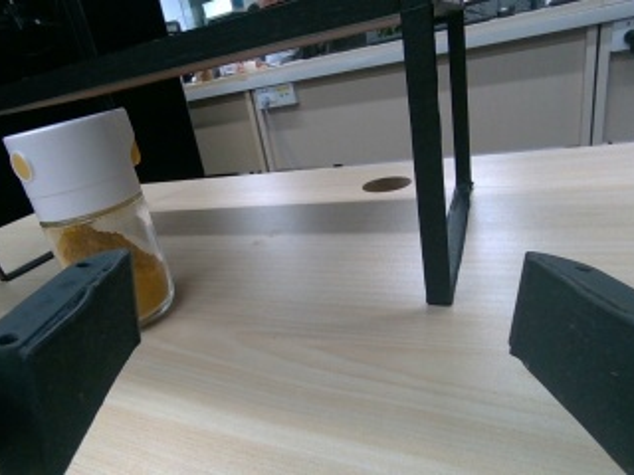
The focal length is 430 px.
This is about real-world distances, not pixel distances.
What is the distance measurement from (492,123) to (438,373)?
49.64 inches

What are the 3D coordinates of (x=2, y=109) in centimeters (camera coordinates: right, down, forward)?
(-22.6, -9.2, 29.2)

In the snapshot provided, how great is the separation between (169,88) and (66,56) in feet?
1.500

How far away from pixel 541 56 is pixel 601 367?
135.0 cm

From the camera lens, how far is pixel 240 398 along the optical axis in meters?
0.217

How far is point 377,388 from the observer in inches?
8.30

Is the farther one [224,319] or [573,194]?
[573,194]

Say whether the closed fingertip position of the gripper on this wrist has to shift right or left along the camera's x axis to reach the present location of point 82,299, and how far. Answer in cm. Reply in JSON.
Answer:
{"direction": "left", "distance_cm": 4.0}

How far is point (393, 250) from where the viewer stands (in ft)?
1.156

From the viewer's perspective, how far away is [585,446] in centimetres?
16.9

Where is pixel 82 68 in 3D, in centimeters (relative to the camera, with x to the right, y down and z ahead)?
(-14.6, -10.6, 25.6)

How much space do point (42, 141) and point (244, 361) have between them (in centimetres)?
16.7

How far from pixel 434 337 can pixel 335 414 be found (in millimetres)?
75

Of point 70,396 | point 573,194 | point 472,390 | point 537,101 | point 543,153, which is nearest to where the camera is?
point 70,396

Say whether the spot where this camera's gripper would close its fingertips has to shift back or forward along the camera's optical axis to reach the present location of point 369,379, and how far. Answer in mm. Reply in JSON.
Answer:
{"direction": "forward", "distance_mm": 106}

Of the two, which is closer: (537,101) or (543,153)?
(543,153)

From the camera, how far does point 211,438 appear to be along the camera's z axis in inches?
7.68

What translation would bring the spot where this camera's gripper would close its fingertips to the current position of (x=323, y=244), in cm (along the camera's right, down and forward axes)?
(0.6, 0.0, 27.2)

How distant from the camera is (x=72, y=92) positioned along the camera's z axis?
266 mm

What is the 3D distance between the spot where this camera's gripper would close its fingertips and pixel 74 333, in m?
0.061

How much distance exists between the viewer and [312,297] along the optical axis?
301 millimetres

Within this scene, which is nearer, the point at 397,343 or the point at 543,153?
the point at 397,343

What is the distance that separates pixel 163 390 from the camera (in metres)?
0.230

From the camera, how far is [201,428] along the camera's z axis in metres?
0.202

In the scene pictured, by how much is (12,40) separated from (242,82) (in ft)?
2.343

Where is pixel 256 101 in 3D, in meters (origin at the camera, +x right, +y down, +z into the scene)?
(-0.222, -0.493, 1.554)

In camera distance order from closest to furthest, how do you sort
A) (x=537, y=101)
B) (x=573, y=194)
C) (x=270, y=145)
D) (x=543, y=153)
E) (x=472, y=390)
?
(x=472, y=390)
(x=573, y=194)
(x=543, y=153)
(x=537, y=101)
(x=270, y=145)
